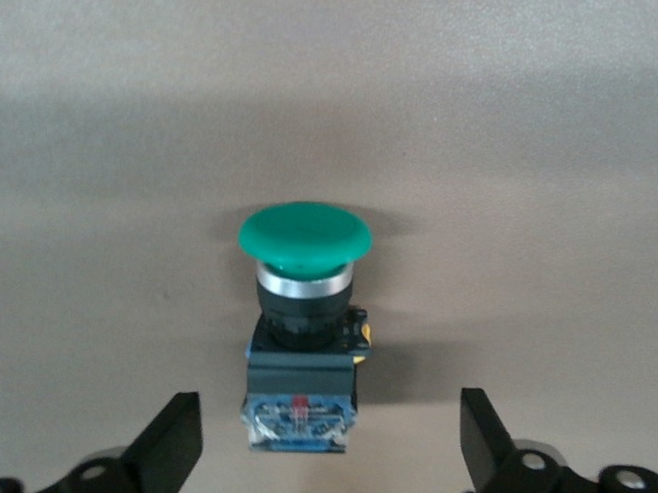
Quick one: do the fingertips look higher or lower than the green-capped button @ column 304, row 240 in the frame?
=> Lower.
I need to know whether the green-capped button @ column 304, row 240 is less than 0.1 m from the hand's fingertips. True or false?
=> True.
